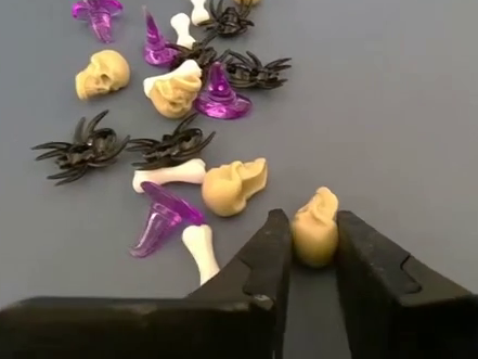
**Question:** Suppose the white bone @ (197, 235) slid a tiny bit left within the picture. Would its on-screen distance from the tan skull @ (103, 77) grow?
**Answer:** no

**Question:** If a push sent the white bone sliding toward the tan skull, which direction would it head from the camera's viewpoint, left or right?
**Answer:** left

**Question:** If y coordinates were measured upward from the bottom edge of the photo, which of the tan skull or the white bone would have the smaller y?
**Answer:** the white bone

